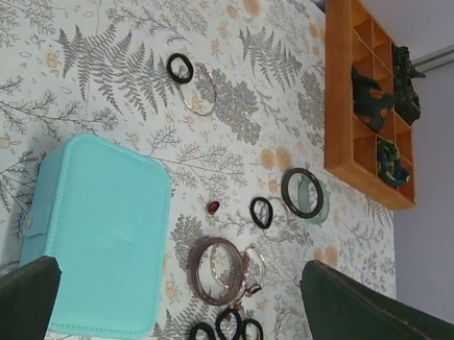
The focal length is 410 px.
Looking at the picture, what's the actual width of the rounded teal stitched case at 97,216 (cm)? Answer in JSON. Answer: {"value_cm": 11.5}
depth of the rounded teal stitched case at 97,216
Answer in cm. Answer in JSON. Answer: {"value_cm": 31.8}
